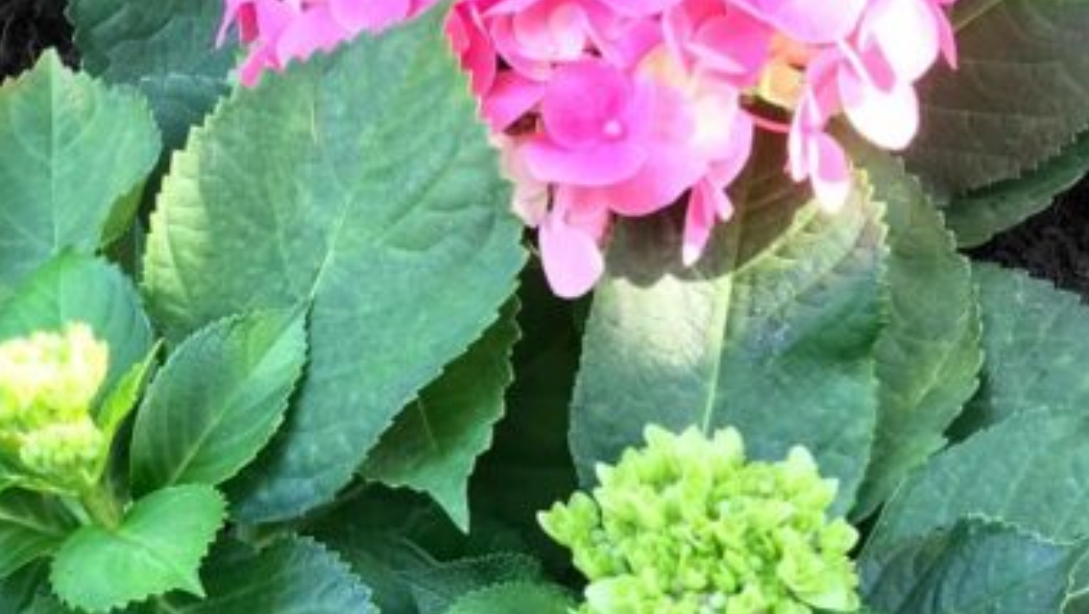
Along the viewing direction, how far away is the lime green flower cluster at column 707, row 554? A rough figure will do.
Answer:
52cm
